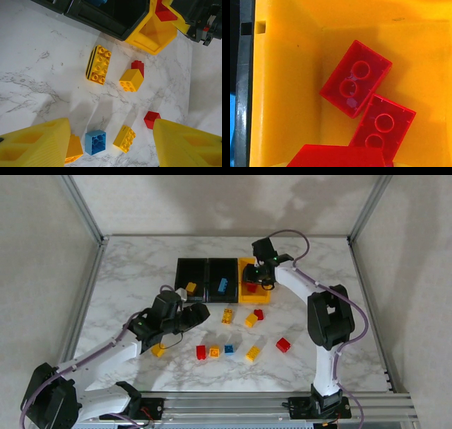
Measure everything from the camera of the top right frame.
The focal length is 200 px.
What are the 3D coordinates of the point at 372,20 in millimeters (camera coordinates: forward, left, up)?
(155, -23, 47)

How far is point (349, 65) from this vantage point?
0.150 meters

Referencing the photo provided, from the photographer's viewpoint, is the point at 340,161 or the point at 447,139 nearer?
the point at 340,161

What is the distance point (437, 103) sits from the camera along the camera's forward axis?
0.151 metres

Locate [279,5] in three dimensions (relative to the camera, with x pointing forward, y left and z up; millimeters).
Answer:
(112, 34, 42)

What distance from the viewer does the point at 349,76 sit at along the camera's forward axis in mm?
148

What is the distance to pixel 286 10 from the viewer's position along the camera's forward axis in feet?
0.390

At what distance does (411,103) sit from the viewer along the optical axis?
0.155 metres

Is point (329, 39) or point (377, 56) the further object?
point (329, 39)

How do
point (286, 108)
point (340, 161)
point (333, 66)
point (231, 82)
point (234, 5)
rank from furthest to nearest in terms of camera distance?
1. point (231, 82)
2. point (333, 66)
3. point (234, 5)
4. point (286, 108)
5. point (340, 161)

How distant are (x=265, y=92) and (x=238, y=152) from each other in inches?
1.40

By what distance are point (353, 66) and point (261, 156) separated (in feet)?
0.272

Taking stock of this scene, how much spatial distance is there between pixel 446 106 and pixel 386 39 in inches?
2.66

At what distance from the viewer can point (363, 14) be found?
0.476 ft

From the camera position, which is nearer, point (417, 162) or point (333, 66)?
point (417, 162)

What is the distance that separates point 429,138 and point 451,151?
0.018m

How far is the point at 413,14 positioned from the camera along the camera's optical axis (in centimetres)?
14.3

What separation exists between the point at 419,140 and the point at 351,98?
6.1 centimetres

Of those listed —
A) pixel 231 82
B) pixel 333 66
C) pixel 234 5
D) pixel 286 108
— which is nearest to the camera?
pixel 286 108

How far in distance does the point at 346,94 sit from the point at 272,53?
0.199 ft

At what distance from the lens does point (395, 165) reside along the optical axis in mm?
86

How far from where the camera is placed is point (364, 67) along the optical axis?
0.481ft

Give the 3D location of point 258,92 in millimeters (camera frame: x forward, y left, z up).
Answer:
(105, 43, -5)
